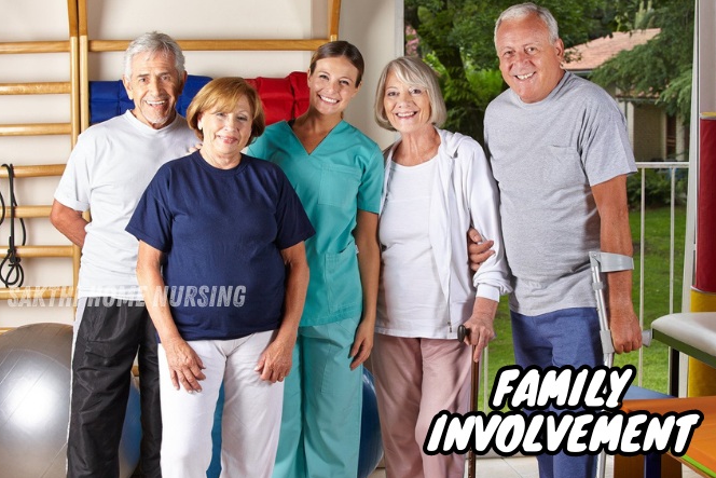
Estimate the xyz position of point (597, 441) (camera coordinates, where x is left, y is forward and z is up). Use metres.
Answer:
(-0.53, 2.06, -0.45)

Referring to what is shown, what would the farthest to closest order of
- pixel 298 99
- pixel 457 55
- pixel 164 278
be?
pixel 457 55, pixel 298 99, pixel 164 278

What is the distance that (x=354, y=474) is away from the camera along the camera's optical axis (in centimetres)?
256

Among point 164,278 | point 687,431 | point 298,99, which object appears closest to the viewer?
point 687,431

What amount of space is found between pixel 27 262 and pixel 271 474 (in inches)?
61.6

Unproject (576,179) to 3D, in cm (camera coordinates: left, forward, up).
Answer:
(-54, 230, 15)

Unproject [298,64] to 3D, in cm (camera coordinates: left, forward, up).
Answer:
(22, 345, 65)

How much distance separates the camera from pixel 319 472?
2504mm

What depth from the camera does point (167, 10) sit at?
11.2 ft

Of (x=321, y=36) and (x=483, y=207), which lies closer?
(x=483, y=207)

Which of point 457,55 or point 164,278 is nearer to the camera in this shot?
point 164,278

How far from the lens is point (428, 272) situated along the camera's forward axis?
8.05 feet

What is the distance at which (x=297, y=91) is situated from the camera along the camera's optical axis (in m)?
3.25

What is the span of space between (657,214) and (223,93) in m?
5.36

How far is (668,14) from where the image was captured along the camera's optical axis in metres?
6.65

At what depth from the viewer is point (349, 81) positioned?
241 cm

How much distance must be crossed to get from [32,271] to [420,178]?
1.69m

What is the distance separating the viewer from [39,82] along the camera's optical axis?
132 inches

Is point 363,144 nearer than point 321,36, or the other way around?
point 363,144

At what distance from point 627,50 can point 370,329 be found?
193 inches

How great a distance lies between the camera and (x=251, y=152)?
2452 millimetres

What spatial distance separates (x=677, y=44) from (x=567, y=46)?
0.80 metres

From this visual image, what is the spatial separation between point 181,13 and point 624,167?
6.16 feet
